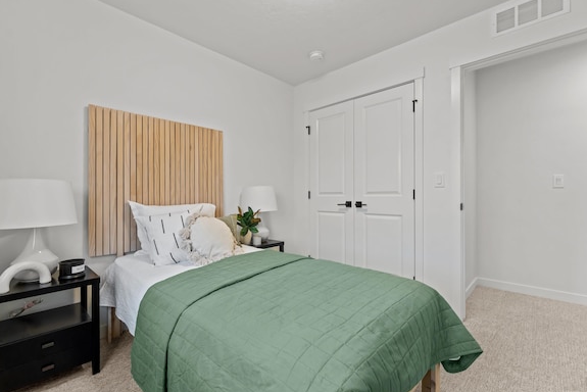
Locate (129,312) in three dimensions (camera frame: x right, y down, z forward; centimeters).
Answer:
(-98, 69, 165)

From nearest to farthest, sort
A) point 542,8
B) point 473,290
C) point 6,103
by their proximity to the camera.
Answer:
1. point 6,103
2. point 542,8
3. point 473,290

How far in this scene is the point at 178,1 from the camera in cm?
211

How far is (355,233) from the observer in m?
3.19

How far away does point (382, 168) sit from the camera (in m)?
2.96

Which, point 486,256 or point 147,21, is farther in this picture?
point 486,256

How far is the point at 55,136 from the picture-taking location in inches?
75.3

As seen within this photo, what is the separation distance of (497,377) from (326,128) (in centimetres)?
270

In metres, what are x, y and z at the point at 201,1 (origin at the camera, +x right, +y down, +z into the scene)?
(-0.69, -1.45, 2.11)

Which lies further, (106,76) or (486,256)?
(486,256)

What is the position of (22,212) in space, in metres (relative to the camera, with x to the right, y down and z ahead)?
(-1.46, 0.09, 1.49)

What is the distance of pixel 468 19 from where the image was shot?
95.1 inches

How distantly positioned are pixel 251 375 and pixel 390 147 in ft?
8.36

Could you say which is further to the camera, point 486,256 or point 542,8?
point 486,256

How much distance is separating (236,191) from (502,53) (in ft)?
8.53

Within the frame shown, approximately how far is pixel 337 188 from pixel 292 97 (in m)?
1.39

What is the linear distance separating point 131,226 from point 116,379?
1.05m

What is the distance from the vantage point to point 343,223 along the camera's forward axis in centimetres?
330

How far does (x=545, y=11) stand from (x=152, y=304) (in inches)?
125

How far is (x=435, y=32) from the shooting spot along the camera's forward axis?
2.59 metres

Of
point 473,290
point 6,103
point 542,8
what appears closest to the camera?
point 6,103

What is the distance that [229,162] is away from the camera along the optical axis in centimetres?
298

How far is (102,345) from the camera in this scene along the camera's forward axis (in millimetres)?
2014
